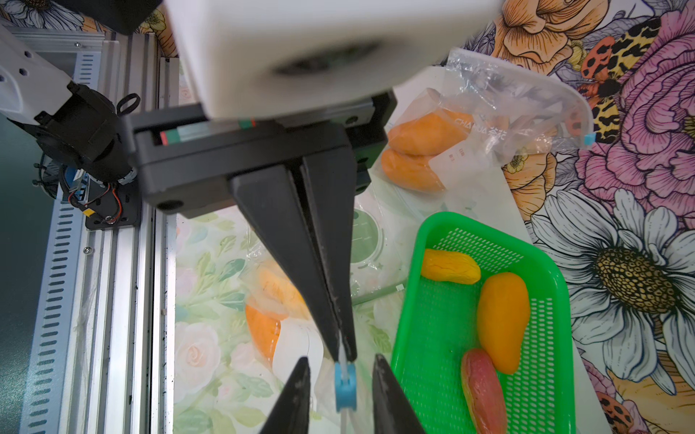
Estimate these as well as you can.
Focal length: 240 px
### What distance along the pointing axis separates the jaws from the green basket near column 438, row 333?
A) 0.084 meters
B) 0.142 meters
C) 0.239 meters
C)

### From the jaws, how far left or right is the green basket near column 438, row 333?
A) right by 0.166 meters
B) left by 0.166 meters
A)

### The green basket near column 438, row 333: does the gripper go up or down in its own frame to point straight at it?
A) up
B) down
B)

